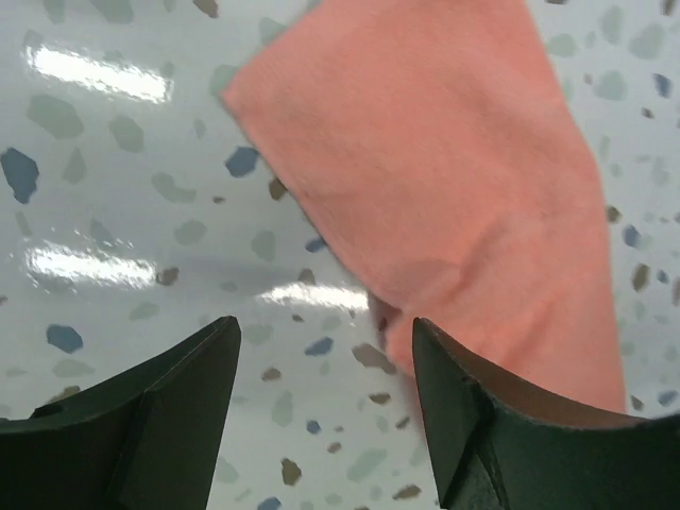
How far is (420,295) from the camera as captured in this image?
0.764 feet

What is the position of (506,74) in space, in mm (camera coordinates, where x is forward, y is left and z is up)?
(215, -83, 96)

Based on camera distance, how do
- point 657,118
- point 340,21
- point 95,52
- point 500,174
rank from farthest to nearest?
point 657,118 → point 500,174 → point 340,21 → point 95,52

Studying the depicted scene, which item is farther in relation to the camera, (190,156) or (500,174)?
(500,174)

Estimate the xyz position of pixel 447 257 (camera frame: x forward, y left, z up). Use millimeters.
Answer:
(232, -56, 0)

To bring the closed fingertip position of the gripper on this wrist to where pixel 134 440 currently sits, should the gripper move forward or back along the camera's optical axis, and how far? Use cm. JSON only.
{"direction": "back", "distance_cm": 7.4}

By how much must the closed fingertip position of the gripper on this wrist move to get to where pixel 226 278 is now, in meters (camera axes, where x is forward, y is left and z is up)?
(0.053, 0.050, 0.014)

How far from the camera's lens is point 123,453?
70mm

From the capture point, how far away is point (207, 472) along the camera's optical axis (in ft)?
0.371

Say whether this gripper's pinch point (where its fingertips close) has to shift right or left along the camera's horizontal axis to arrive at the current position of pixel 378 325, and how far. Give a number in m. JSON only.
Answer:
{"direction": "right", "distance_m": 0.026}

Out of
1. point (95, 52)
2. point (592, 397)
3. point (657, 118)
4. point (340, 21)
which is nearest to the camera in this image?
point (95, 52)

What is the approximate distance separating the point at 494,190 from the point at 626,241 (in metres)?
0.109

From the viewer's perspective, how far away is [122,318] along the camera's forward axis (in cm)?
19.2

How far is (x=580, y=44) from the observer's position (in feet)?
0.729

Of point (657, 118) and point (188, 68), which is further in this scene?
point (657, 118)

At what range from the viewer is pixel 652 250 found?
0.899ft

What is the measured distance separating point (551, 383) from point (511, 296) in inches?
3.02

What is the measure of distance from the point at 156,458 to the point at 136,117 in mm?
145

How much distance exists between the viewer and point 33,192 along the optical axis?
0.170 m

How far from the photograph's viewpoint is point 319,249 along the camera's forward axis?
0.690 ft

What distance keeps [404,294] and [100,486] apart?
18.1cm

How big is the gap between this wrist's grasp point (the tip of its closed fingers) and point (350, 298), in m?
0.074

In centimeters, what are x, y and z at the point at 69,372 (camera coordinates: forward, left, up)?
(19.2, 13.0, -5.3)

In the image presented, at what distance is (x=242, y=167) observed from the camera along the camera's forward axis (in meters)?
0.191

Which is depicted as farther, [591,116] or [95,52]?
[591,116]

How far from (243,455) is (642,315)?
0.913ft

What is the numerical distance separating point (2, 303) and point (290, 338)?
0.128 m
